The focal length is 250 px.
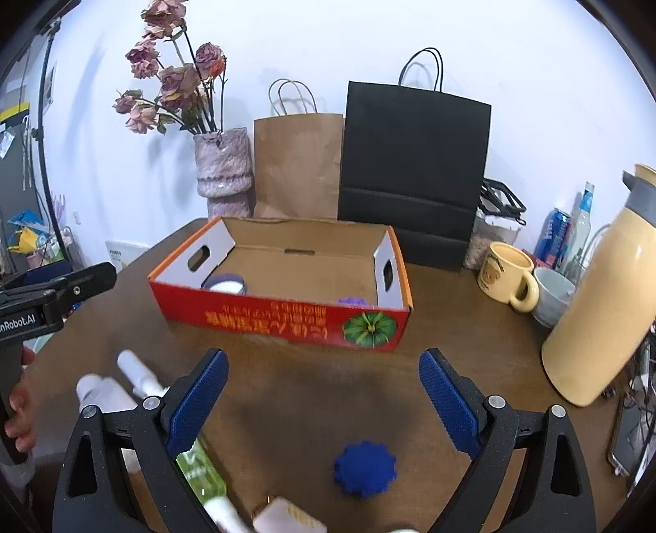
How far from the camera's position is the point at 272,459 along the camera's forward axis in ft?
0.571

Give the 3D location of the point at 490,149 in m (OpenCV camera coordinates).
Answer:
(0.344, -0.269, 0.387)

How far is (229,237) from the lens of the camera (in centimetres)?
46.4

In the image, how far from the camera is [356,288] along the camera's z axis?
38.2 cm

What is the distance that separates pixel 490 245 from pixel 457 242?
0.063 m

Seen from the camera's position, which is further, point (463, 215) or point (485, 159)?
point (463, 215)

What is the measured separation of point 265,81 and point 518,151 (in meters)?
0.572

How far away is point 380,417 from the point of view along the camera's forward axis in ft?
0.698

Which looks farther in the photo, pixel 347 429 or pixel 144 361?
pixel 144 361

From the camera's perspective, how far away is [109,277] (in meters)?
0.121

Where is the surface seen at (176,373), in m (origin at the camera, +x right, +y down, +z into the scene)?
(-0.169, 0.109, 0.238)

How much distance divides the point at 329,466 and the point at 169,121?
63.4 cm

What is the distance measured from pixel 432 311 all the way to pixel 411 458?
0.217m

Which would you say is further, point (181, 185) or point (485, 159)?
point (181, 185)

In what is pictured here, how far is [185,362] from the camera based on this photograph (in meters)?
0.253

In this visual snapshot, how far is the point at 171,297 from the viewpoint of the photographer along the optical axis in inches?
10.82

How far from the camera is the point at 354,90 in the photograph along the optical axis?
0.329 m

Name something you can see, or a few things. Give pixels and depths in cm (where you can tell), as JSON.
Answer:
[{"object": "blue gear-shaped cap", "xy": [364, 468], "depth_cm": 15.7}, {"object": "purple gear-shaped cap", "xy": [354, 301]}, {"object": "phone", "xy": [625, 435]}, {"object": "cream thermos", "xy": [603, 312]}, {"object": "red cardboard box", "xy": [283, 320], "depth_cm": 26.8}, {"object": "grey cup", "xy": [552, 295]}]
